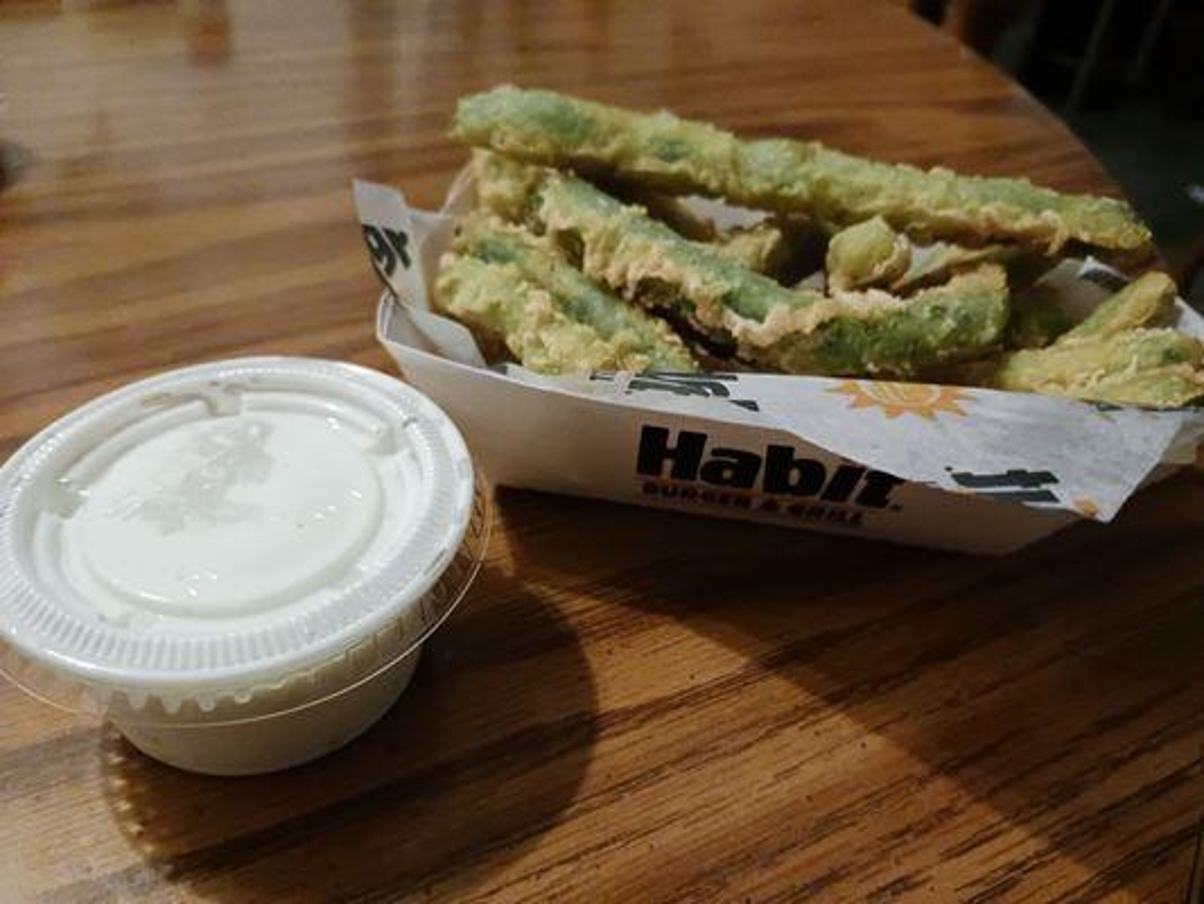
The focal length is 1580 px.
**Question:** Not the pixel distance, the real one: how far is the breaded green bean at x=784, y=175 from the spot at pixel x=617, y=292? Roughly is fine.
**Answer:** 4 centimeters

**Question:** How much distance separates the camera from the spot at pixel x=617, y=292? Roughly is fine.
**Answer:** 27 centimeters

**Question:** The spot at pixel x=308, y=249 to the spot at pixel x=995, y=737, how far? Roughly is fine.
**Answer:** 18 centimeters

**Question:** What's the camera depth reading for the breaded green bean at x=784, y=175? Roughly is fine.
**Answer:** 28 centimeters

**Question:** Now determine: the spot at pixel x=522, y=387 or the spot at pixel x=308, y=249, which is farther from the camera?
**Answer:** The spot at pixel x=308, y=249

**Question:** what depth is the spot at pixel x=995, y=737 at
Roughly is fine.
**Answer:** 24 centimeters

